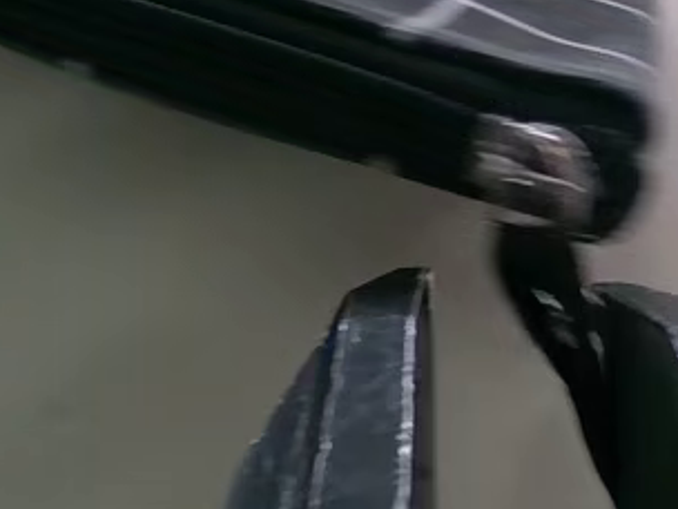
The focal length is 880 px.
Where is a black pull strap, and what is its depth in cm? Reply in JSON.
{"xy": [551, 313], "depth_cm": 9.5}
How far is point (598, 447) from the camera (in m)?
0.089
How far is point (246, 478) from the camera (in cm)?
6.2
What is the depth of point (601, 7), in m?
0.131
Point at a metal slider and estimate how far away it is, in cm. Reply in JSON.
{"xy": [529, 164], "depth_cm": 9.0}
